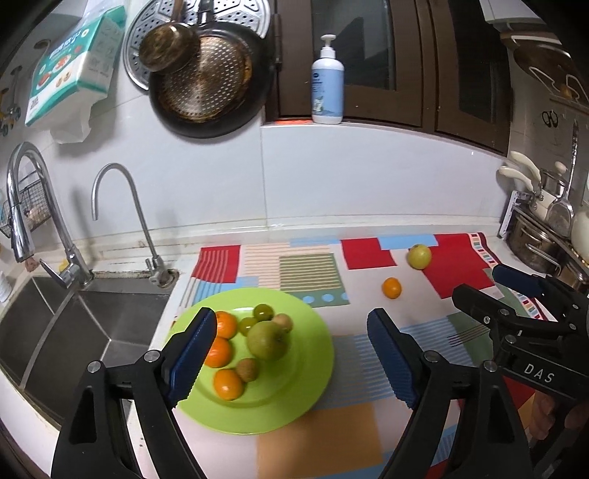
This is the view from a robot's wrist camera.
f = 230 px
Input: Tell me the distance from the viewpoint to pixel 151,152.
Output: From the lens, pixel 151,152 is about 35.6 centimetres away.
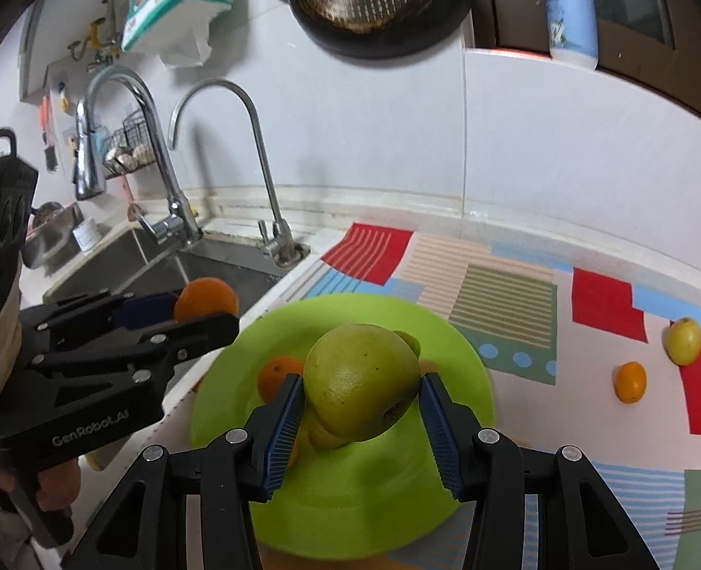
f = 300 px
Input: Tell me the distance from the viewpoint to pixel 227,85.
Output: From the lens, pixel 227,85 is about 24.2 centimetres away.
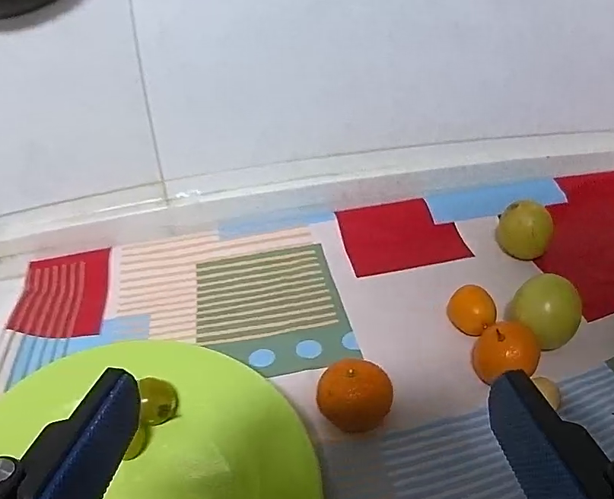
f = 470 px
Input: Tell me the distance from the viewpoint to pixel 161,491.
Output: From the lens, pixel 161,491 is about 21.6 centimetres away.
